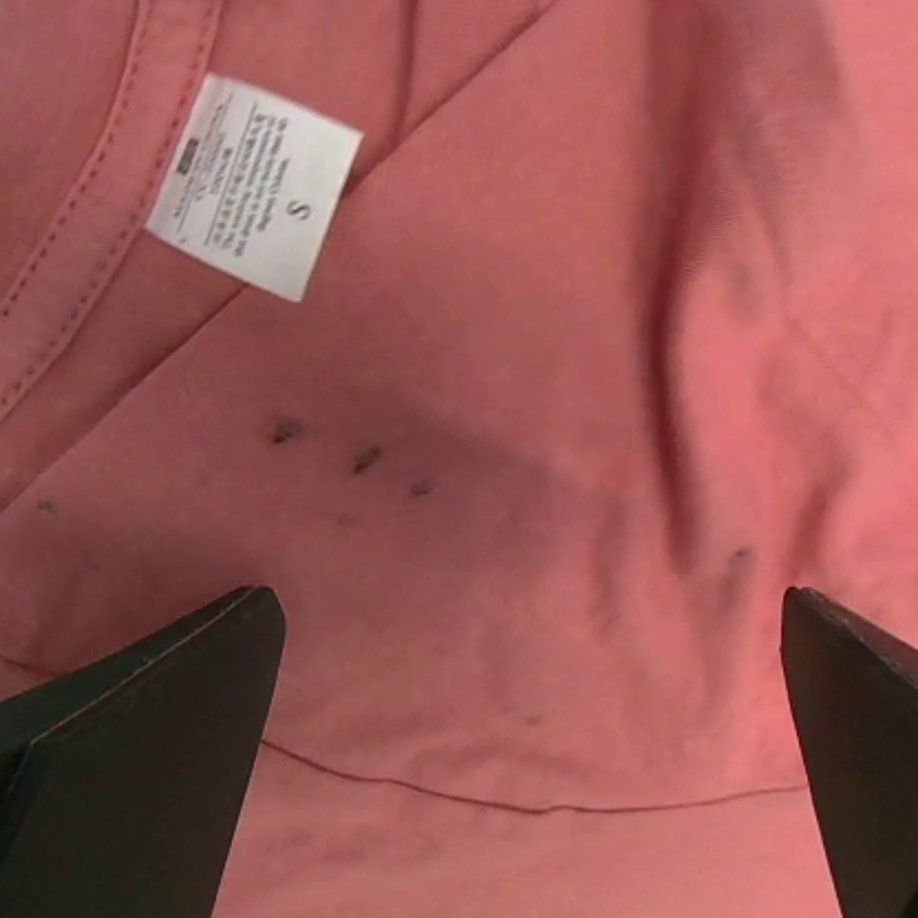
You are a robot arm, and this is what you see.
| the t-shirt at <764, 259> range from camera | 7.2in. |
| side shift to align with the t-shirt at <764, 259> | Right: 1.9in. |
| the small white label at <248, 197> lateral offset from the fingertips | Left: 1.6in. |
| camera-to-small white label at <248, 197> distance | 5.0in. |
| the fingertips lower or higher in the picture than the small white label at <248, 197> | Lower. |
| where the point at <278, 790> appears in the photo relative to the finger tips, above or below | Below. |
